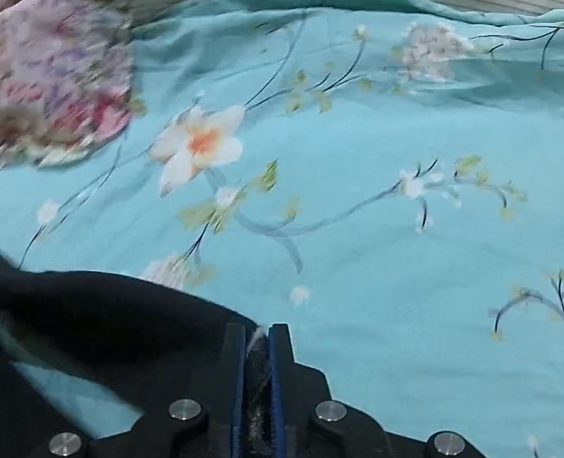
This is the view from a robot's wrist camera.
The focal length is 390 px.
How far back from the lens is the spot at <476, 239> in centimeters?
22.7 centimetres

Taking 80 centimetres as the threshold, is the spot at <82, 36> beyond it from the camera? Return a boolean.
False

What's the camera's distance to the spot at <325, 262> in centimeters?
24.6 centimetres

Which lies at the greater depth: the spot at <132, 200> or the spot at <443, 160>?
The spot at <132, 200>

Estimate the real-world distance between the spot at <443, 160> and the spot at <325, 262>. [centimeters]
12.5 centimetres

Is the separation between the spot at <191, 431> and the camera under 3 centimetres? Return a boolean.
False

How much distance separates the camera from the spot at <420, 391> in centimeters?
18.2 centimetres

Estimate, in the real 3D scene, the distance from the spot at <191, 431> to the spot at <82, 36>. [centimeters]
49.1 centimetres

